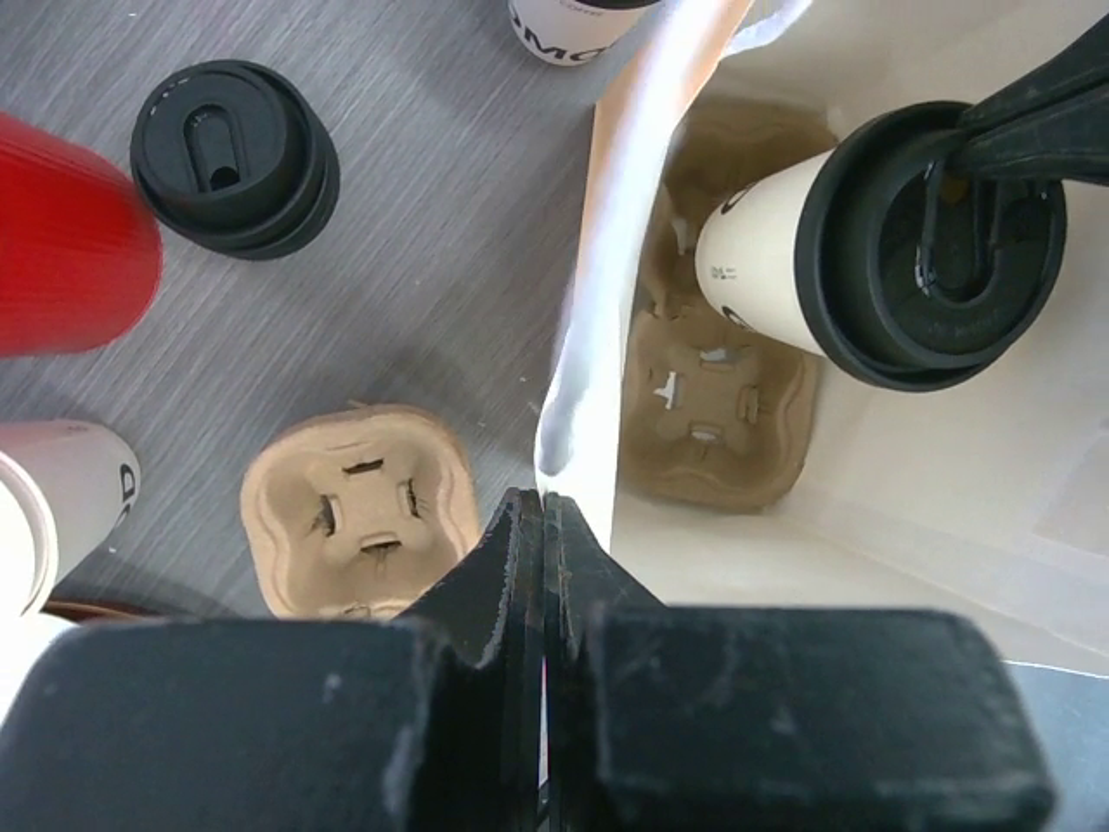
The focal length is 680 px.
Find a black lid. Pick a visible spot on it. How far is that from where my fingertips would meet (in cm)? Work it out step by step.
Where the fingertips would meet: pixel (540, 503), depth ≈ 14.9 cm
Black lid: pixel (233, 155), depth ≈ 30.6 cm
Ahead = object depth - fingertip depth = 30.6 - 14.9 = 15.7 cm
Right of the fingertips ≈ -14.3 cm
Down from the fingertips ≈ -13.8 cm
Straight-line distance = sqrt(ahead^2 + right^2 + down^2) = sqrt(15.7^2 + (-14.3)^2 + (-13.8)^2) = 25.3 cm
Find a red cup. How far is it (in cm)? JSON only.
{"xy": [78, 233], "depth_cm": 27.1}
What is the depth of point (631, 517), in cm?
33.1
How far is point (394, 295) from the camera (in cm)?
36.9
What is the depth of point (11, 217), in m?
0.226
